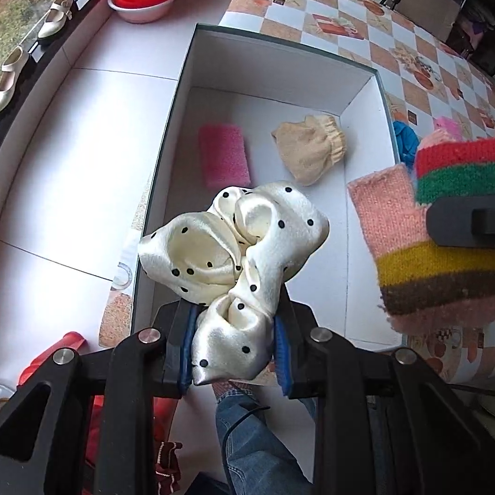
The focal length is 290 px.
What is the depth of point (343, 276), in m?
0.288
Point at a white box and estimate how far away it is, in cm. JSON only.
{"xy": [367, 133], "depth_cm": 28.4}
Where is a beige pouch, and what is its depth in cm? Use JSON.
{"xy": [309, 149], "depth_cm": 28.8}
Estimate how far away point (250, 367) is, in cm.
7.8
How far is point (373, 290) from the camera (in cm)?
23.8
